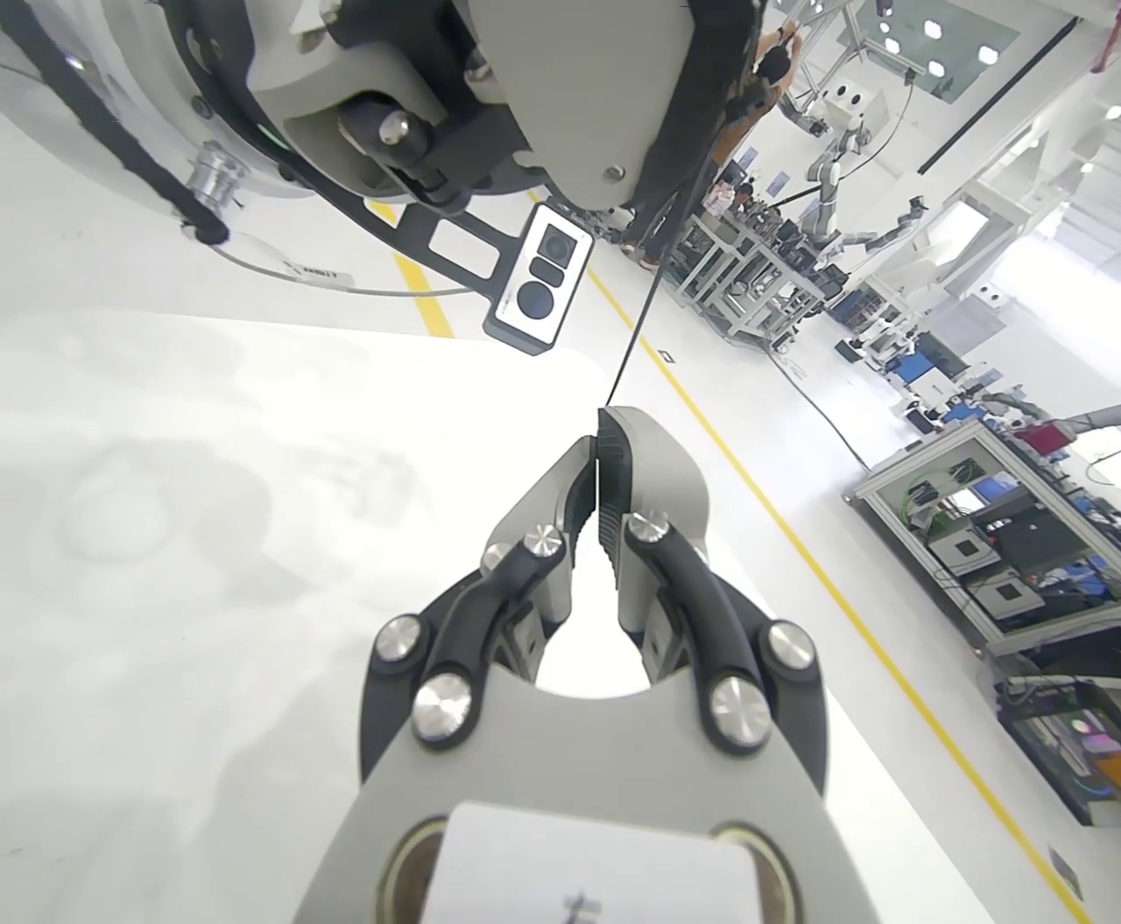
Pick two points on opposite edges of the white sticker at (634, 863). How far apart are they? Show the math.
True size ≈ 3.5 cm
Opposite edges: (437, 863), (752, 863)
Size in the image = 752 − 437 = 315 px
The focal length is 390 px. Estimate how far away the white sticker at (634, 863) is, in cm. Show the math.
Depth = focal length × true size / size in the image = 390 × 3.5 / 315 = 4.3 cm
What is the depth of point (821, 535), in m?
2.338
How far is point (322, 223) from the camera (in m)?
1.531
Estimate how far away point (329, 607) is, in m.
0.262
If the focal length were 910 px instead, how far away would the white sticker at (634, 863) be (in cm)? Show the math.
Depth = focal length × true size / size in the image = 910 × 3.5 / 315 = 10.1 cm
